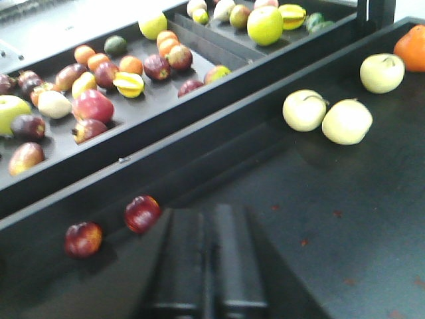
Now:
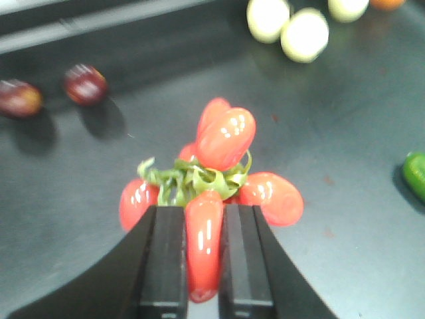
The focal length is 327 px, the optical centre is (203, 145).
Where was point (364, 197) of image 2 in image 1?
out of view
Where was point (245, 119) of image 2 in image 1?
moved
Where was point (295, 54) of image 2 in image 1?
[340, 139]
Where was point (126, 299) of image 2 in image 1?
on the gripper
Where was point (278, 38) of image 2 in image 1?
[319, 125]
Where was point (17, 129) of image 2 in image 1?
[84, 269]
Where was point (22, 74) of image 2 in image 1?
[85, 211]
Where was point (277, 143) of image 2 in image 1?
[347, 243]
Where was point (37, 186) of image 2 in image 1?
out of view
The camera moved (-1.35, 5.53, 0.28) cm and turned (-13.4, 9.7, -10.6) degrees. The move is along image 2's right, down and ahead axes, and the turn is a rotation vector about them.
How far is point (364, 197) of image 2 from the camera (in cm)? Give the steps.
In image 1: out of view, so can't triangulate
Estimated depth ≈ 45.6 cm
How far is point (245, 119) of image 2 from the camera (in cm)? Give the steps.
In image 1: it moved, so can't triangulate
Estimated depth ≈ 14.0 cm
